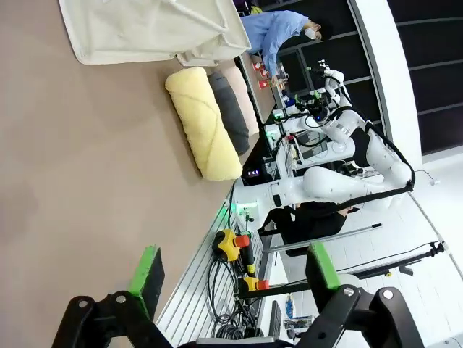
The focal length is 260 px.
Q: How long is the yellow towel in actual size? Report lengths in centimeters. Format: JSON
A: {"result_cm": 21.6}
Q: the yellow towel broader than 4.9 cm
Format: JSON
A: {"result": true}
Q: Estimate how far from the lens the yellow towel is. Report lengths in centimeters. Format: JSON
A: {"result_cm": 45.6}
